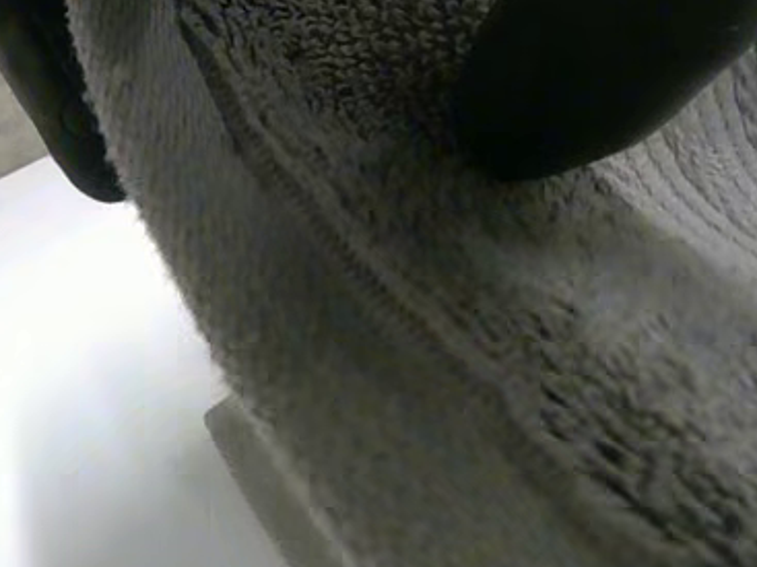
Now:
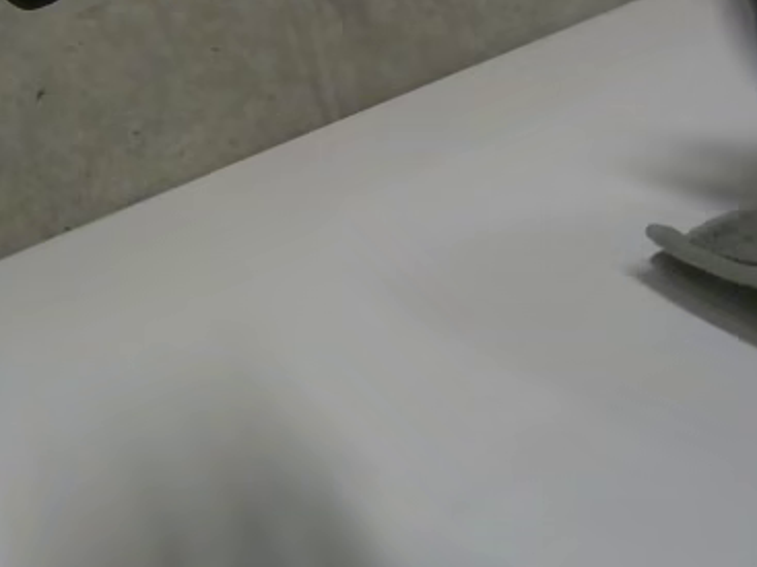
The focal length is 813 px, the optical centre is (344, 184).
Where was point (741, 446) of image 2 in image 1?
out of view
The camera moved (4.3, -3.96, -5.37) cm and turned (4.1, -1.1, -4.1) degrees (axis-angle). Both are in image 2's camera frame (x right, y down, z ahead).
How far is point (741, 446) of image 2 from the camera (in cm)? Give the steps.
Match in image 1: out of view, so can't triangulate
Estimated depth ≈ 22.0 cm
